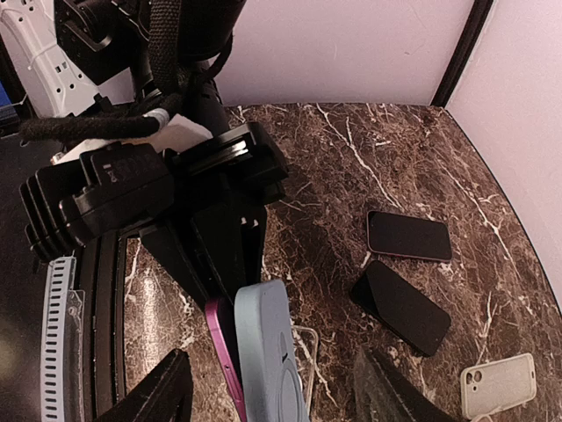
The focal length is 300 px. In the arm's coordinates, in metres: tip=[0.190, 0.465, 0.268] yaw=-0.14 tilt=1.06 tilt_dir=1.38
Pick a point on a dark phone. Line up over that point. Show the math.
Dark phone: at (381, 292)
Where the gripper would land: (267, 372)
Offset right in the image: about 0.165 m
Offset up in the image: about 0.115 m
Image right, in the arm's axes = (cos(yaw), sin(yaw)) = (cos(-0.14), sin(-0.14)) = (0.990, -0.140)
Image up, in the arm's axes = (-sin(yaw), cos(yaw)) = (0.140, 0.990)
Move = offset right * image right + offset up * image up = 0.165 * (0.990, -0.140) + 0.115 * (0.140, 0.990) = (0.179, 0.091) m
Goal = tip + move = (0.190, 0.465) + (0.179, 0.091) = (0.369, 0.556) m
Distance to move = sqrt(0.179^2 + 0.091^2) = 0.201 m
Lined up to begin with (within 0.02 m)? 0.201 >= 0.02, so no
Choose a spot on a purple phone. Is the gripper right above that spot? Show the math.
Purple phone: at (219, 311)
Where the gripper would land: (267, 372)
Offset right in the image: about -0.022 m
Offset up in the image: about 0.028 m
Image right, in the arm's axes = (cos(yaw), sin(yaw)) = (cos(-0.14), sin(-0.14)) = (0.990, -0.140)
Image up, in the arm's axes = (-sin(yaw), cos(yaw)) = (0.140, 0.990)
Move = offset right * image right + offset up * image up = -0.022 * (0.990, -0.140) + 0.028 * (0.140, 0.990) = (-0.018, 0.031) m
Goal = tip + move = (0.190, 0.465) + (-0.018, 0.031) = (0.172, 0.496) m
Distance to move = sqrt((-0.018)^2 + 0.031^2) = 0.036 m
Lined up (within 0.02 m)? 0.036 >= 0.02, so no
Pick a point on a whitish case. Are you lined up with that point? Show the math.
Whitish case: at (494, 387)
Where the gripper would land: (267, 372)
Offset right in the image: about 0.333 m
Offset up in the image: about -0.044 m
Image right, in the arm's axes = (cos(yaw), sin(yaw)) = (cos(-0.14), sin(-0.14)) = (0.990, -0.140)
Image up, in the arm's axes = (-sin(yaw), cos(yaw)) = (0.140, 0.990)
Move = offset right * image right + offset up * image up = 0.333 * (0.990, -0.140) + (-0.044) * (0.140, 0.990) = (0.324, -0.090) m
Goal = tip + move = (0.190, 0.465) + (0.324, -0.090) = (0.514, 0.375) m
Distance to move = sqrt(0.324^2 + (-0.090)^2) = 0.336 m
Lined up (within 0.02 m)? 0.336 >= 0.02, so no
